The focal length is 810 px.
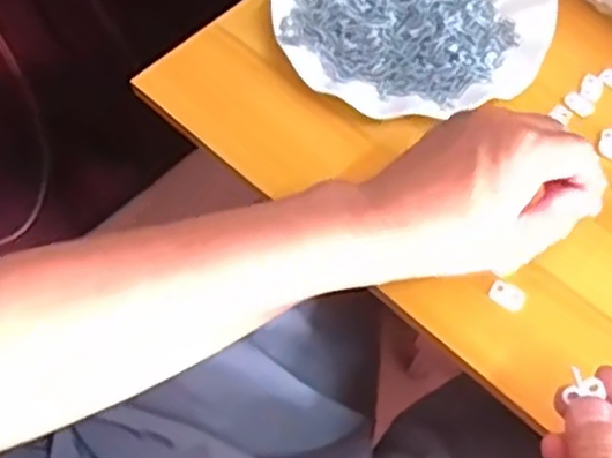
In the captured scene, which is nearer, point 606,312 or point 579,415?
point 579,415

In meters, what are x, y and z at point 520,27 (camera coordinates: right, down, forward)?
(0.144, -0.136, 0.533)

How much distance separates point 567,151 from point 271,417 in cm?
25.9

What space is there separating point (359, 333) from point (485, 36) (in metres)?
0.250

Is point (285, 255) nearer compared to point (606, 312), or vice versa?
point (285, 255)

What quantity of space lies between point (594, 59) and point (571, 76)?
23mm

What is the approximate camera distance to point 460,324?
0.437 metres

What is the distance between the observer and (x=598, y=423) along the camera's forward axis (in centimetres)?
34.1

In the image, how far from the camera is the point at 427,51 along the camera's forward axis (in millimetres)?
521

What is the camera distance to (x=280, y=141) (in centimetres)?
53.4

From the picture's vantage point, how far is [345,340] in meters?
0.618

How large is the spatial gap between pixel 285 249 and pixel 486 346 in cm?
13.3

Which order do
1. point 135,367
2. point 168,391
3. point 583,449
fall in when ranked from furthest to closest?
point 168,391 → point 135,367 → point 583,449

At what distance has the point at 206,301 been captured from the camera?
375 mm

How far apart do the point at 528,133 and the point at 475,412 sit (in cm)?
21.8

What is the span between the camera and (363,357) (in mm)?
639

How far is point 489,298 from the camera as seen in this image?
0.447 m

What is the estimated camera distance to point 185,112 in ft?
1.833

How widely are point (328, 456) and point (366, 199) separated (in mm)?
192

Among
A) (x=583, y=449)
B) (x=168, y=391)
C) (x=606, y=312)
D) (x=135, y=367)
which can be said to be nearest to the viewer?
(x=583, y=449)

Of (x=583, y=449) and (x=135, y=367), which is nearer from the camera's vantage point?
(x=583, y=449)

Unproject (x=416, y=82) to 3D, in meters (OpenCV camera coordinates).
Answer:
(0.071, -0.094, 0.514)

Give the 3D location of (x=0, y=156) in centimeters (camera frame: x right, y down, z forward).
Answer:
(-31.5, -7.5, 88.3)
